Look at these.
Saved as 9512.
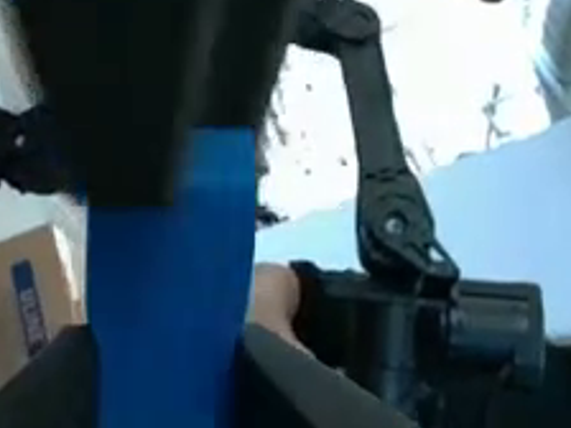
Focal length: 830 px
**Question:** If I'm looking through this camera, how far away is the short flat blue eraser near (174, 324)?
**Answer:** 10 cm

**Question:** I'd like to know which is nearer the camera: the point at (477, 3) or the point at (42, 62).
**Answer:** The point at (42, 62)

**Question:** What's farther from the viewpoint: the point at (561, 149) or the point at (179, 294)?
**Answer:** The point at (561, 149)

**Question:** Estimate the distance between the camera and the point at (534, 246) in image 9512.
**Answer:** 316 cm

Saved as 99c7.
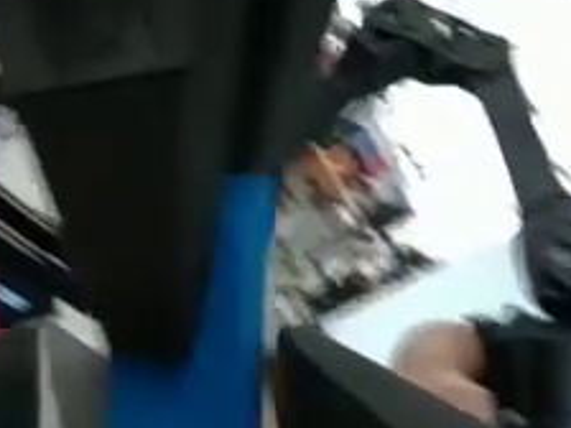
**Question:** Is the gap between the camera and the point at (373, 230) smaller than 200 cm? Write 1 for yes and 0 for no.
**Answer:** 0

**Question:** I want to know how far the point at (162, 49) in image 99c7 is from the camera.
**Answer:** 10 cm

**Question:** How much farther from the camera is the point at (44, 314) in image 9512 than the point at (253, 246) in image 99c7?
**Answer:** 300 cm

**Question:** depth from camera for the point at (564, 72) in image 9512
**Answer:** 348 cm

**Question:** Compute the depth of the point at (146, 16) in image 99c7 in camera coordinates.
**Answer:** 10 cm

